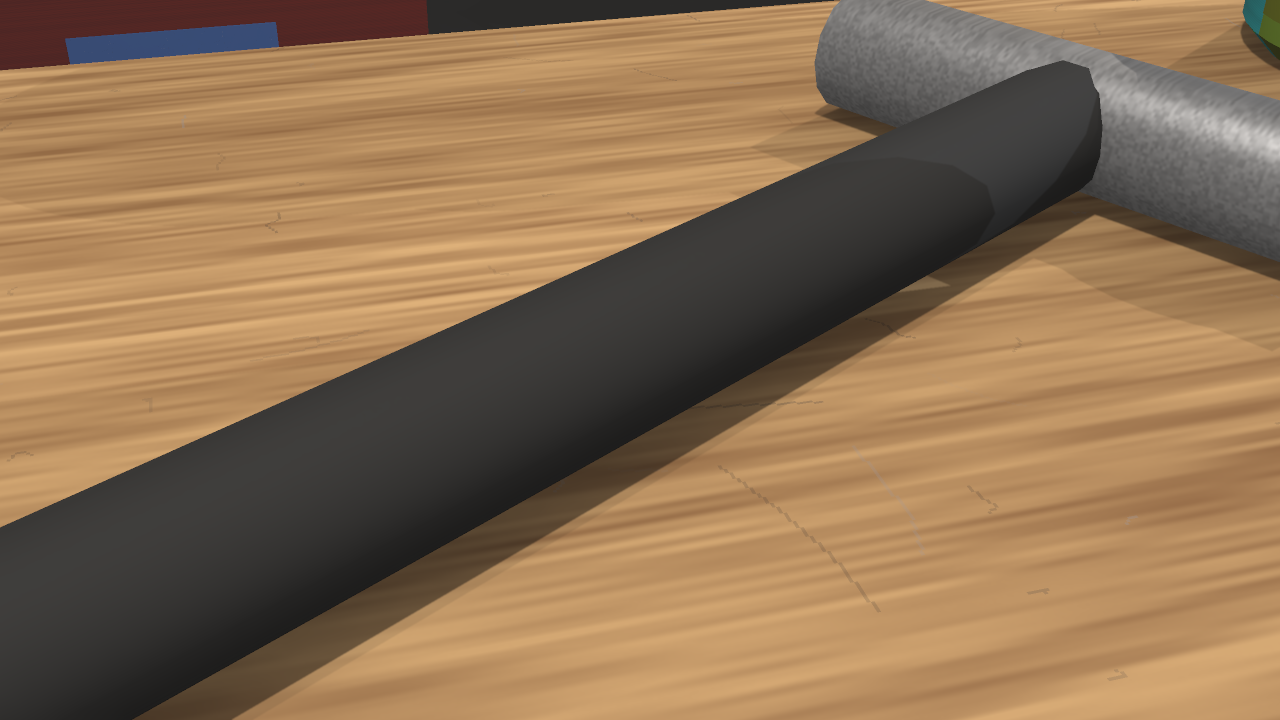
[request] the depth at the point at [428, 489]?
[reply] Somewhere near 17.2 centimetres.
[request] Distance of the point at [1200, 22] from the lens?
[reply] 37.2 centimetres or so.
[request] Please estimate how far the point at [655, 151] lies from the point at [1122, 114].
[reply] Around 9.2 centimetres.
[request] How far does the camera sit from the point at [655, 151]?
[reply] Roughly 29.9 centimetres.
